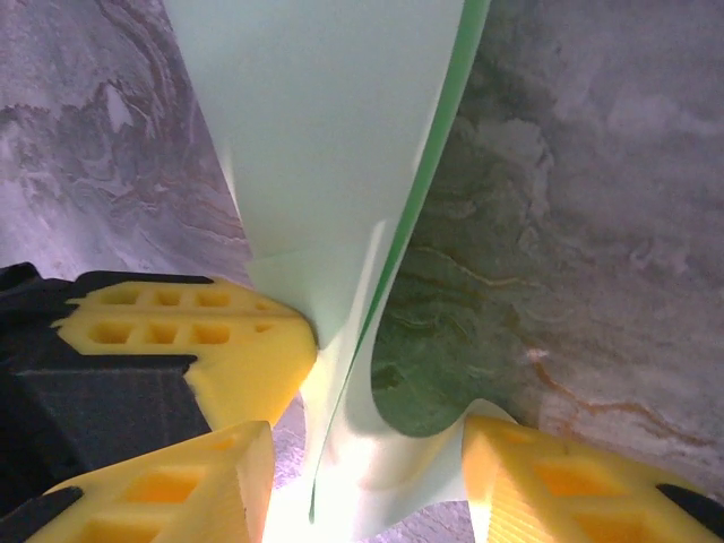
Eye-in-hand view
Prompt: Tell me how far into the scene the raised paper seen at (328, 170) sits, measured from the camera. Answer in millimetres. Roughly is fine. Format: JSON
Response: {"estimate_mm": 105}

Prompt: Work out whether pixel (609, 195) or pixel (248, 63) is the more distant one. Format: JSON
Response: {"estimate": "pixel (248, 63)"}

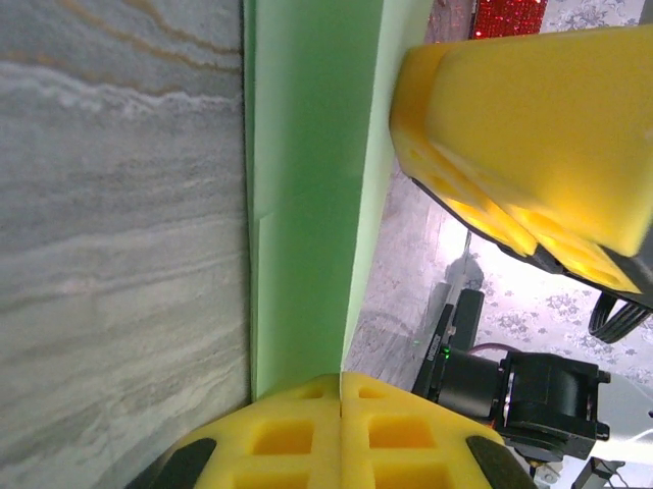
Prompt: Tell me how far into the scene pixel (476, 191) sits, measured from the camera. Answer in millimetres. Roughly is fine. Format: JSON
Response: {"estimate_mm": 82}

Prompt: Work out whether the green paper seen at (307, 183) or the glittery red tube seen at (507, 15) is the more distant one. Format: JSON
Response: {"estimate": "glittery red tube"}

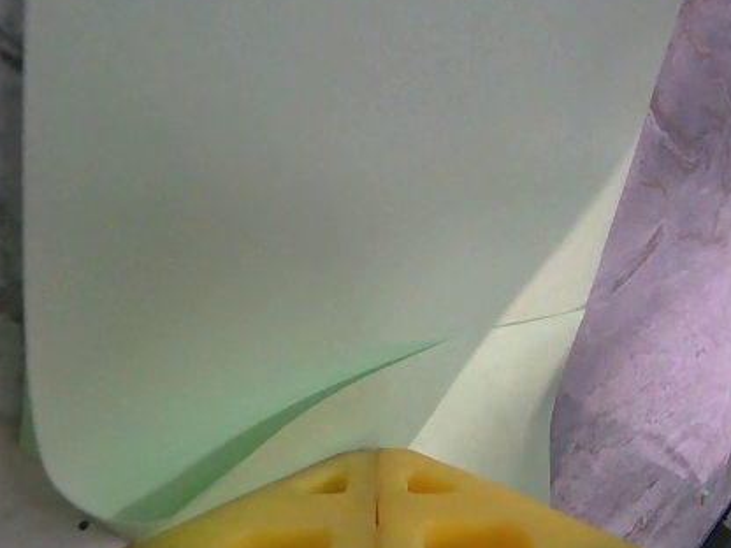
Prompt: Tell me how far into the scene the paper seen at (352, 71) sits, measured from the camera. Answer in millimetres. Roughly is fine. Format: JSON
Response: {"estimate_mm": 69}

Prompt: Work out whether pixel (608, 27) or pixel (343, 100) is the more distant one. Format: JSON
Response: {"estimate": "pixel (608, 27)"}

